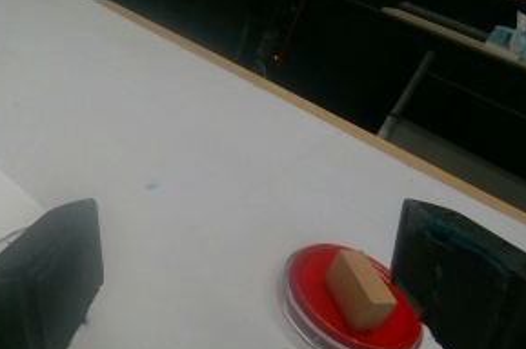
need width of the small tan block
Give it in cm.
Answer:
About 2.7 cm.
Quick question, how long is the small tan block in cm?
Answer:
That's around 3.8 cm.
